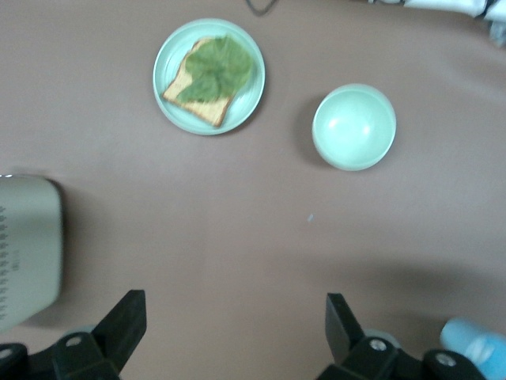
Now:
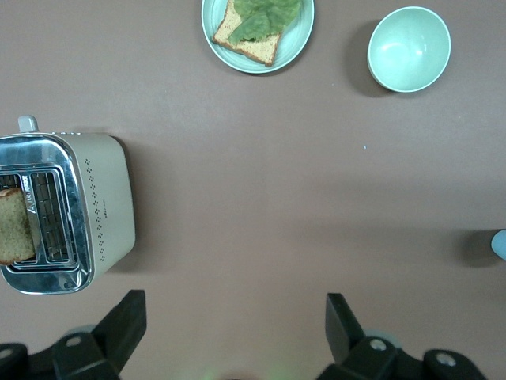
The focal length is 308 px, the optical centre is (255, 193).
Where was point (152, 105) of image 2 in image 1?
[97, 153]
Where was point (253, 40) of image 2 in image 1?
[201, 101]
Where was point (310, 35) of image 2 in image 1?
[259, 102]
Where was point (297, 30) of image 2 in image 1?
[248, 96]
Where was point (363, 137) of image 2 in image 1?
[309, 207]
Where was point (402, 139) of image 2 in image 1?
[348, 213]
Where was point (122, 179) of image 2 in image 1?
[51, 227]
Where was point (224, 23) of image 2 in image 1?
[175, 82]
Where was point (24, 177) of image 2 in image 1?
out of view
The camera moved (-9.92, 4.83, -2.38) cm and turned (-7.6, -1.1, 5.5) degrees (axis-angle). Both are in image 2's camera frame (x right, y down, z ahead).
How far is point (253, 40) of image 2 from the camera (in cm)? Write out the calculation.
Match in image 1: (201, 101)
Lens distortion: small
Corrected for the turn = (201, 101) rotated by (7.6, 1.1, -5.5) degrees = (194, 61)
Parallax in x = 194 - 253 = -59 px
Pixels from centre = 194 - 255 = -61 px
Depth = (focal length * move right - pixels from centre * move ahead) / parallax = (308 * (-9.92) - (-61) * (-2.38)) / (-59) = (-3055.36 - 145.18) / (-59) = -3200.54 / (-59) = 54.2 cm
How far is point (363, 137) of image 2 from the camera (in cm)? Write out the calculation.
Match in image 1: (309, 207)
Lens distortion: small
Corrected for the turn = (309, 207) rotated by (7.6, 1.1, -5.5) degrees = (314, 161)
Parallax in x = 314 - 363 = -49 px
Pixels from centre = 314 - 255 = 59 px
Depth = (focal length * move right - pixels from centre * move ahead) / parallax = (308 * (-9.92) - 59 * (-2.38)) / (-49) = (-3055.36 - (-140.42)) / (-49) = -2914.94 / (-49) = 59.5 cm
